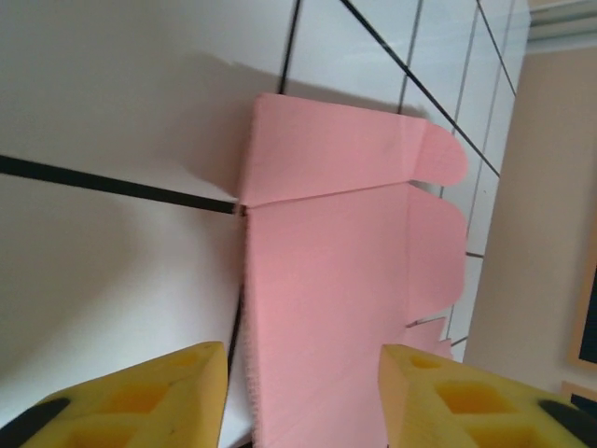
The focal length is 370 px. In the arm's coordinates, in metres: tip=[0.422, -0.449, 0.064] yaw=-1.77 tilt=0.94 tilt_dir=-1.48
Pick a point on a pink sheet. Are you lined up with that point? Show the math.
Pink sheet: at (326, 280)
Where the gripper would land, going straight down: (185, 308)
Offset right in the picture: about 0.073 m
Offset up in the picture: about -0.011 m (as if seen from straight overhead; perspective puts the point's pixel above the landing spot)
Picture right, in the arm's axes = (cos(yaw), sin(yaw)) = (cos(-1.77), sin(-1.77)) = (-0.198, -0.980)
Picture up, in the arm's axes = (-sin(yaw), cos(yaw)) = (0.980, -0.198)
Move = offset right * picture right + offset up * picture up = 0.073 * (-0.198, -0.980) + (-0.011) * (0.980, -0.198) = (-0.025, -0.069) m
Target = tip + move = (0.422, -0.449) + (-0.025, -0.069) = (0.397, -0.518) m
Length of the move = sqrt((-0.025)^2 + (-0.069)^2) = 0.073 m
Lined up (within 0.02 m)? 0.073 >= 0.02, so no
